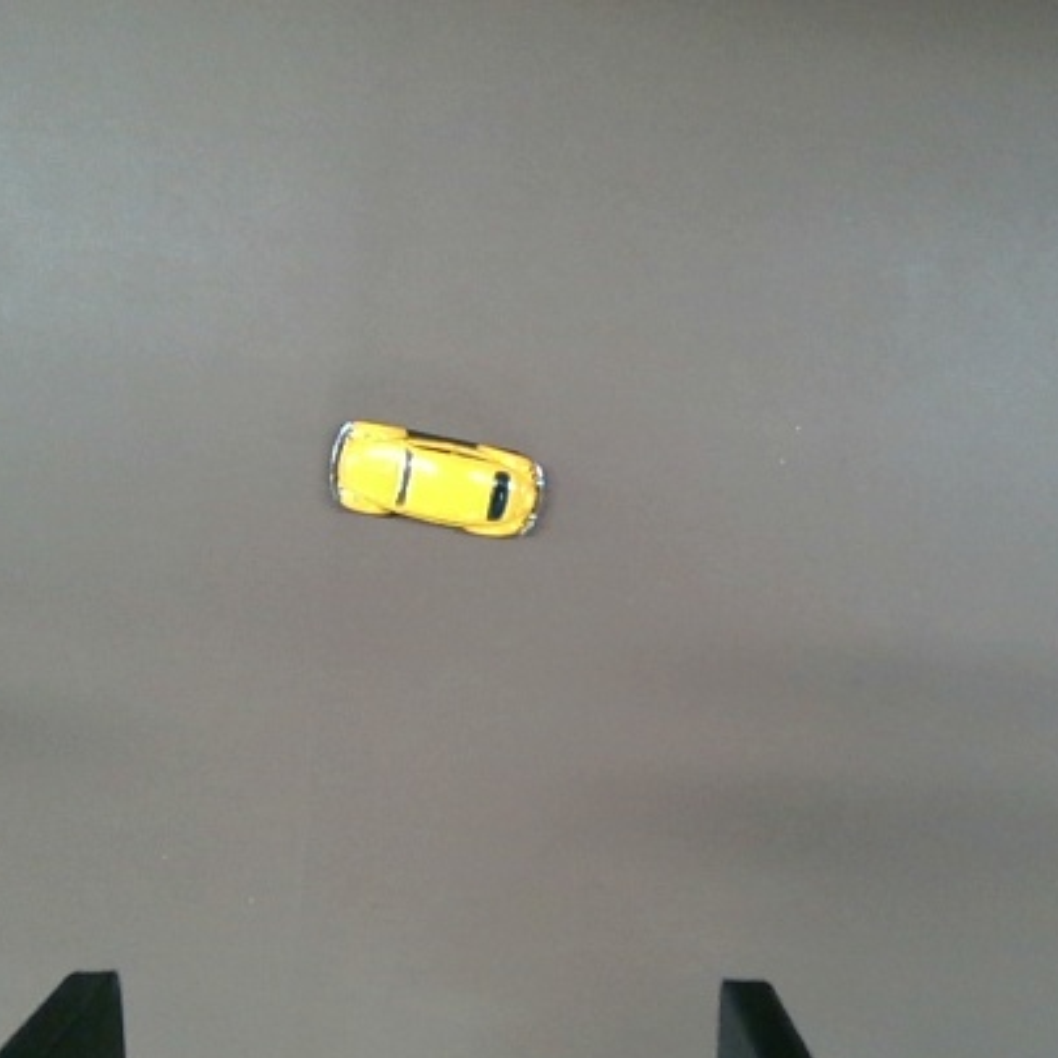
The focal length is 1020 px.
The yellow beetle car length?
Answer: About 114 millimeters
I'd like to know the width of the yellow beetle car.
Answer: About 46 millimeters
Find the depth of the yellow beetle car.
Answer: About 522 millimeters
